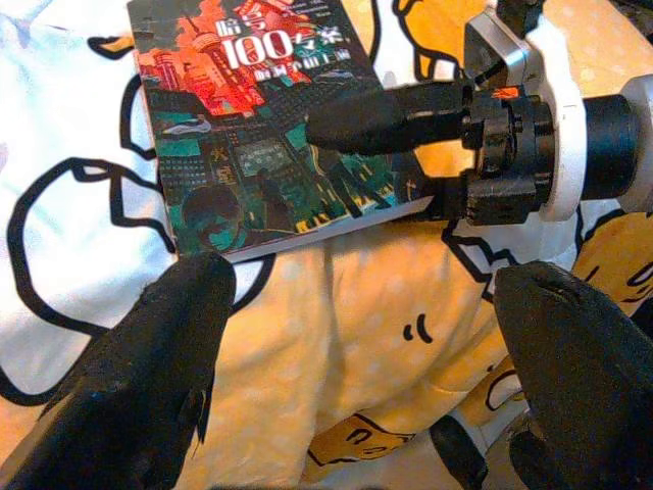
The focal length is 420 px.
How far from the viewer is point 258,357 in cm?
23.0

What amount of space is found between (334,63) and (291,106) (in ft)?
0.141

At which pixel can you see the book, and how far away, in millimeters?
[236, 133], 243 millimeters

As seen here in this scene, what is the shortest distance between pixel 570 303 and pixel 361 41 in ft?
0.890

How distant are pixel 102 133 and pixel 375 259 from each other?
0.174m

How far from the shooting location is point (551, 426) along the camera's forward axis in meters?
0.076

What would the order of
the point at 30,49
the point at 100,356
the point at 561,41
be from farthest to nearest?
the point at 30,49
the point at 561,41
the point at 100,356

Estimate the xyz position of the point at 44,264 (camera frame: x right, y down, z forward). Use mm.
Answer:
(-135, 8, 192)

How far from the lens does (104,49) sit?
0.839ft

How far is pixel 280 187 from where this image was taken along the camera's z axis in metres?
0.232

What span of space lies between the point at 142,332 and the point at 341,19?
0.899 ft

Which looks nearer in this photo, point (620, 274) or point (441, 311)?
point (441, 311)

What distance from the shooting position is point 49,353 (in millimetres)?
189

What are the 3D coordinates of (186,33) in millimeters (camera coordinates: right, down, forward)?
(-94, -138, 264)

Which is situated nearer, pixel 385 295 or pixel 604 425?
pixel 604 425

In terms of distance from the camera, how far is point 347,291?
0.252m

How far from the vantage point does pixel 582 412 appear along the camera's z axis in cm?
6.8

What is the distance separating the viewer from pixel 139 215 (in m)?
0.214
